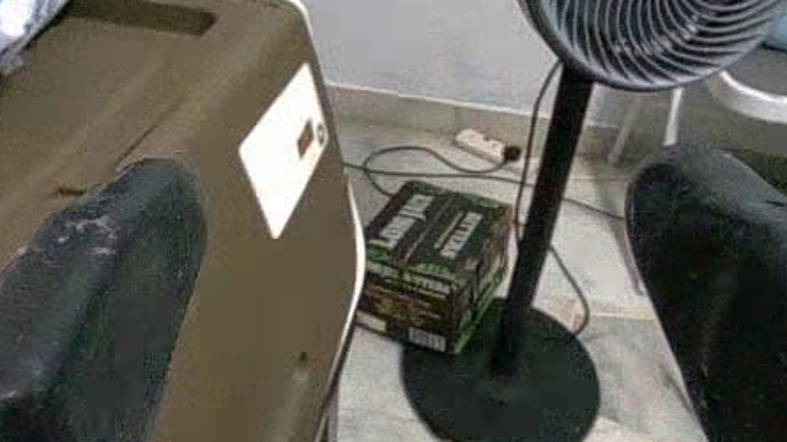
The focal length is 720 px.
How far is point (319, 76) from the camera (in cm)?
40.6
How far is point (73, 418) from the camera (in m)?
0.06
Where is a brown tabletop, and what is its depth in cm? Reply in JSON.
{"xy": [87, 110], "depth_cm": 29.8}
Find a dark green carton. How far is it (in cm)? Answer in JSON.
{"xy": [435, 266], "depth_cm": 102.1}
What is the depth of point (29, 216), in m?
0.23
